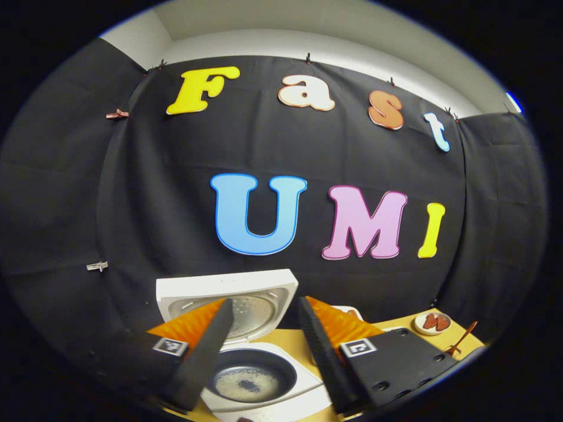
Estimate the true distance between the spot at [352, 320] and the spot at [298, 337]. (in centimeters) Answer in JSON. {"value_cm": 66.3}
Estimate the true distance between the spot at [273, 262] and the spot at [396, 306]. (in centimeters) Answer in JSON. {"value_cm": 63.3}
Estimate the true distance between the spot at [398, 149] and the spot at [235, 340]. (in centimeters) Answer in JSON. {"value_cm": 93.2}
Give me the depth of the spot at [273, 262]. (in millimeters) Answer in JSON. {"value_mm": 626}
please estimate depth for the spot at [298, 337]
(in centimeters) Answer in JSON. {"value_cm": 56.0}
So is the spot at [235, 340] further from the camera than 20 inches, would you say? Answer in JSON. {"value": false}
